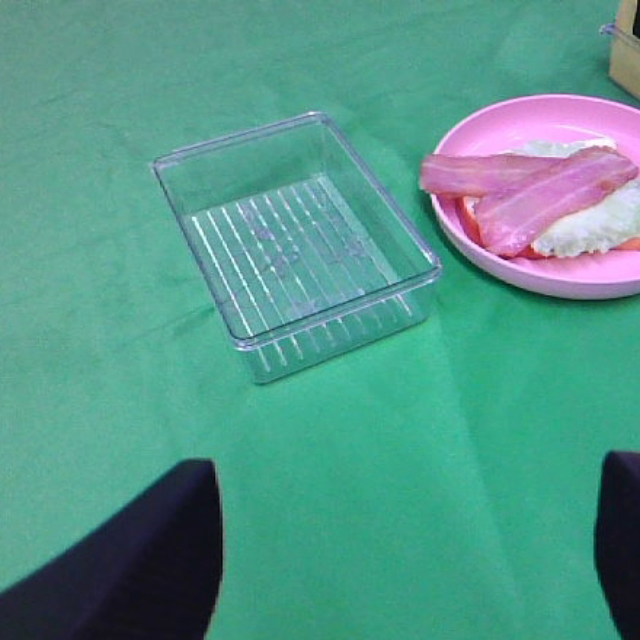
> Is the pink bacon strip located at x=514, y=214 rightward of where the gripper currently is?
Yes.
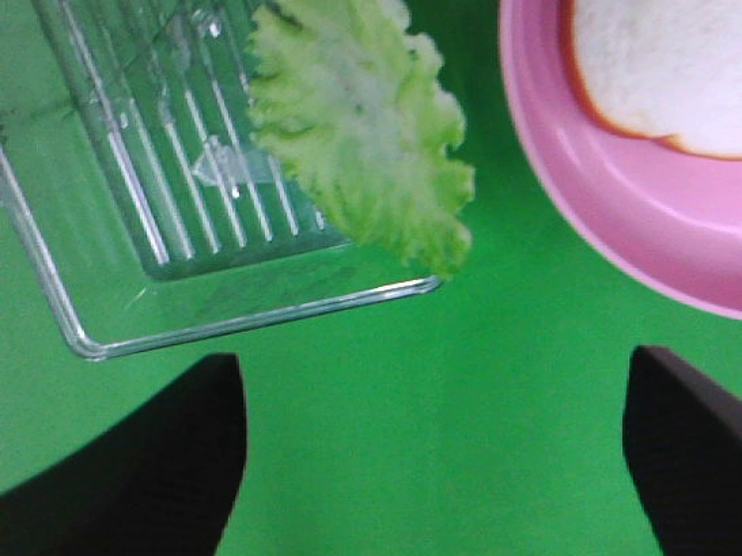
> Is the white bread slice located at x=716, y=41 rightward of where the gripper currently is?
Yes.
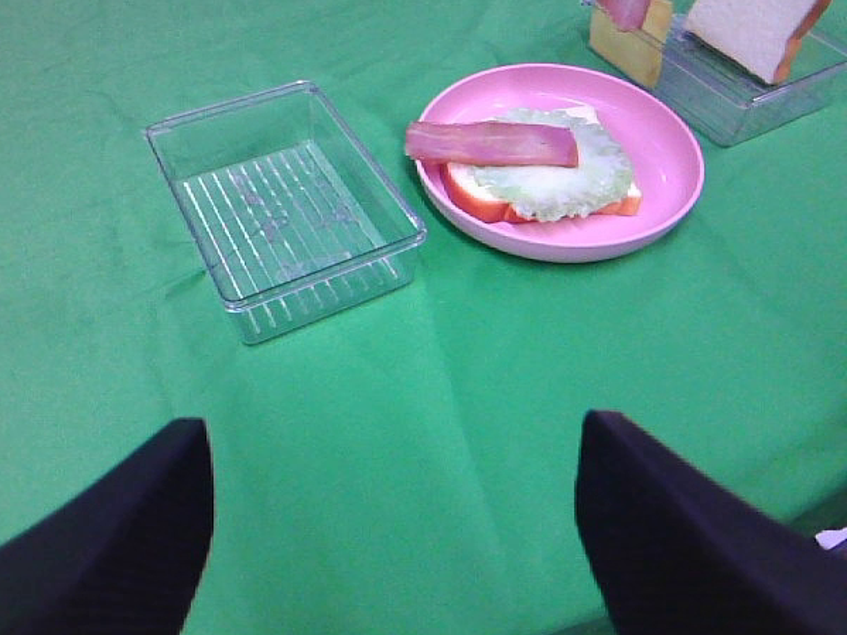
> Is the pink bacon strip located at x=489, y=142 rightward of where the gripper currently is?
Yes.
